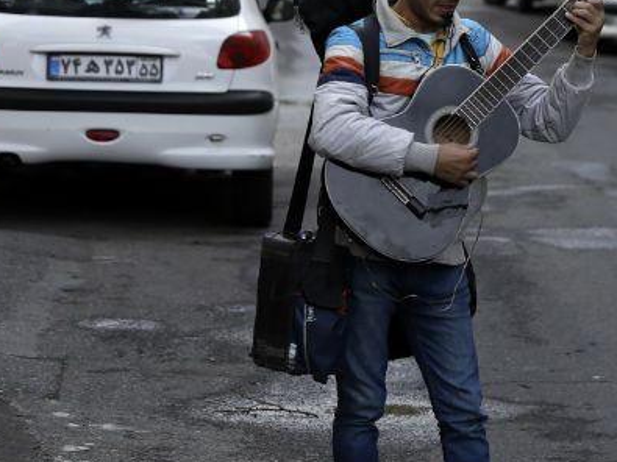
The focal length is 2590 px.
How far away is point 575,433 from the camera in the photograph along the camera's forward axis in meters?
8.87

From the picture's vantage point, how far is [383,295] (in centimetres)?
640

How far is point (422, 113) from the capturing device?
20.9ft

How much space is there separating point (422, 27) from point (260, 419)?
2.92 meters

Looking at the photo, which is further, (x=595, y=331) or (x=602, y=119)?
(x=602, y=119)

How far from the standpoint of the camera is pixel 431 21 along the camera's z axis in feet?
21.0

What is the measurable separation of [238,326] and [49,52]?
267cm

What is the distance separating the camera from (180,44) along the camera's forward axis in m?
13.0

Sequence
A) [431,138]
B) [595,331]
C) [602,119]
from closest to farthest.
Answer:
[431,138] → [595,331] → [602,119]

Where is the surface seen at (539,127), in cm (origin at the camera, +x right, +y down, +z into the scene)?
(58, -26, 647)

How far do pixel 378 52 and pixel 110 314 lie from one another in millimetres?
4914

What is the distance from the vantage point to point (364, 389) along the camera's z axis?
252 inches

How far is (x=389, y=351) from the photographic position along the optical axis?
21.5ft

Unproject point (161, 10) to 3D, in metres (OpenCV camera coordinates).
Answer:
(-0.75, -1.12, 13.20)

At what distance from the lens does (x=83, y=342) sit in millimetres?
10481

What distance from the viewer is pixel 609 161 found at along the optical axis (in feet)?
56.3

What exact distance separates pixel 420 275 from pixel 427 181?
0.26 metres

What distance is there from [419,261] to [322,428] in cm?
266

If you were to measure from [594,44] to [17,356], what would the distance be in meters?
4.33

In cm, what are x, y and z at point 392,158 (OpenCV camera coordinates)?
(20, -17, 616)

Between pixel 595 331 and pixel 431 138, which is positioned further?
pixel 595 331

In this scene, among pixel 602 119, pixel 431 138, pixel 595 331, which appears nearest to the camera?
pixel 431 138
